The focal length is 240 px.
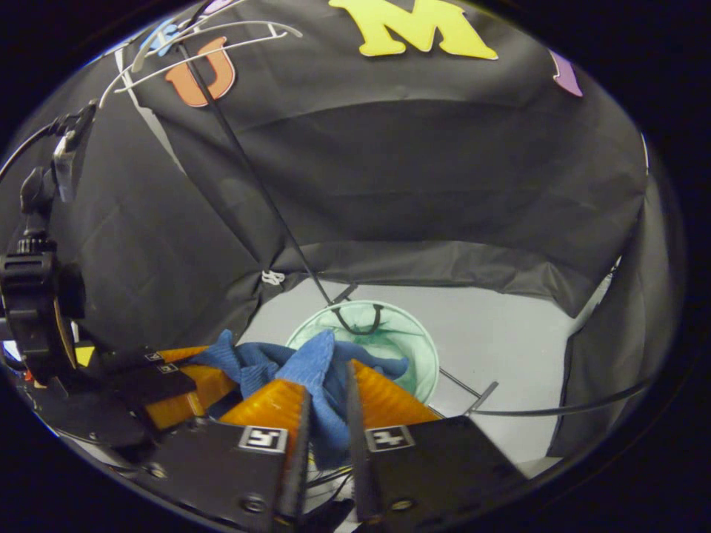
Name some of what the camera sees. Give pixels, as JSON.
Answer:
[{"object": "cloth", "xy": [317, 370]}, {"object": "hamper", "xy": [409, 345]}]

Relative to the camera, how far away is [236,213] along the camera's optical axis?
0.833 metres

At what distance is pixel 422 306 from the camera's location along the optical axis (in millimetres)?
931

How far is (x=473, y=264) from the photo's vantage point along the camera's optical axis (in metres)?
0.905

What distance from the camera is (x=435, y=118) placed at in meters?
0.463

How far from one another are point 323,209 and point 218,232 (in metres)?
0.449

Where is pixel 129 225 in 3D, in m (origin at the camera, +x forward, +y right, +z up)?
(0.579, -0.842, 0.189)

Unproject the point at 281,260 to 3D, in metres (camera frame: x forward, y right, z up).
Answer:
(0.971, -0.311, 0.031)

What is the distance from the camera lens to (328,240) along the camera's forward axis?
940 millimetres

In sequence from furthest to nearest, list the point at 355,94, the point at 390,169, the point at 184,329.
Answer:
the point at 184,329
the point at 390,169
the point at 355,94

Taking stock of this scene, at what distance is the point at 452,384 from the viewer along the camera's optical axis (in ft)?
2.135

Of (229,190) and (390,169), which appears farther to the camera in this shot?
(229,190)

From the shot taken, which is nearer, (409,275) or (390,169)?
(390,169)

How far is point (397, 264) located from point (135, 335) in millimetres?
1237

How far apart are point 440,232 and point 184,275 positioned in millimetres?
1027

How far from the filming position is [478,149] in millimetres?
507

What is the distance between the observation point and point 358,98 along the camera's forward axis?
1.478ft

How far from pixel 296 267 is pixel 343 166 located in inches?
20.86
